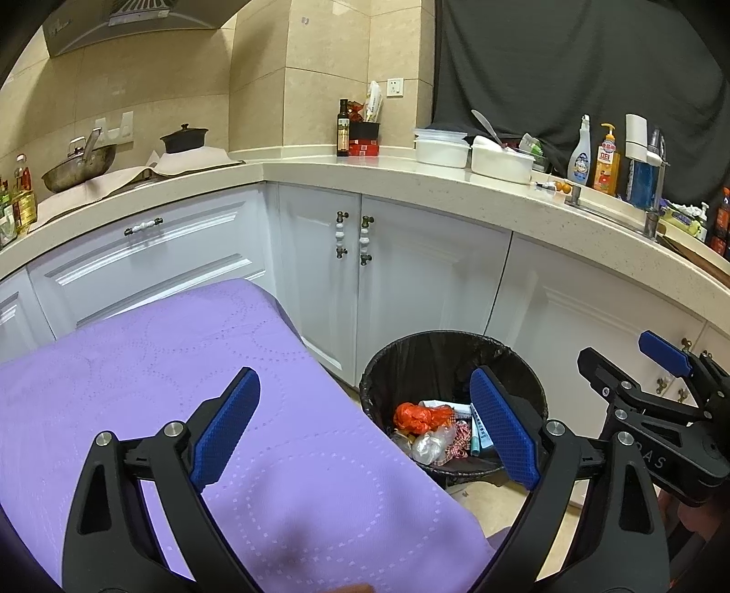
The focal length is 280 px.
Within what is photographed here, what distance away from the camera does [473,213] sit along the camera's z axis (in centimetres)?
43.3

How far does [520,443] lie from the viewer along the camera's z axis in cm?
6.5

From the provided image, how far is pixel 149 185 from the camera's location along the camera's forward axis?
20.59 inches

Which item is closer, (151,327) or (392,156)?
(151,327)

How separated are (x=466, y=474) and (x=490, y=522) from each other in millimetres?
564

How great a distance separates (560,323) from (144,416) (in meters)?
0.615

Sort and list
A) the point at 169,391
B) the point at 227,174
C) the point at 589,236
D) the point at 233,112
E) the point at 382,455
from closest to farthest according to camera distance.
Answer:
the point at 382,455, the point at 169,391, the point at 589,236, the point at 227,174, the point at 233,112

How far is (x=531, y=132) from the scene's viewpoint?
29.20 inches

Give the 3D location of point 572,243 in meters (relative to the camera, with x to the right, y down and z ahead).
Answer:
(0.310, -0.078, 0.336)

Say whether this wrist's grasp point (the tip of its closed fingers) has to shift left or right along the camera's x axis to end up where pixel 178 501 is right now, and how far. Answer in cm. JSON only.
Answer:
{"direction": "left", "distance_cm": 4.1}

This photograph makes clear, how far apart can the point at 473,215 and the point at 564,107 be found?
75.1 cm

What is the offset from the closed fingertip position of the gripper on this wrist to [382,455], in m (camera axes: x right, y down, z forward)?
(0.013, 0.100, 0.078)

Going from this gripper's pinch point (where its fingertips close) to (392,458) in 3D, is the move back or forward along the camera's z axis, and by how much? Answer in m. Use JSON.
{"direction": "forward", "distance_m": 0.077}

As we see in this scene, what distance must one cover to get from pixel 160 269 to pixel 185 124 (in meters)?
0.567

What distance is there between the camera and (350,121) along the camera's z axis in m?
0.925

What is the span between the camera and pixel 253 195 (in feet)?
2.629

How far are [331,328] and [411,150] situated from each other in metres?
0.765

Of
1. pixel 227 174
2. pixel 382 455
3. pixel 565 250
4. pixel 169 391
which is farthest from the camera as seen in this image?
pixel 227 174

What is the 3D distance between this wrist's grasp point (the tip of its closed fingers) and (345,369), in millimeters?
826

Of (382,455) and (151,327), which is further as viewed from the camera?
(151,327)

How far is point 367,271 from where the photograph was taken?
2.249 ft

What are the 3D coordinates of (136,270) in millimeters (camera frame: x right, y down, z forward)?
(-629, -66, 578)

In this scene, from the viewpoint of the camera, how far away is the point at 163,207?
0.583 m

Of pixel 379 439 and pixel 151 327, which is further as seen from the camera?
pixel 151 327

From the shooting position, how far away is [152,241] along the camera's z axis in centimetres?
59.5

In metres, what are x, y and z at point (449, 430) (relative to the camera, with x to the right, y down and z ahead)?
(0.131, 0.214, 0.396)

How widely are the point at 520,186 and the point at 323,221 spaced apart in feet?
1.621
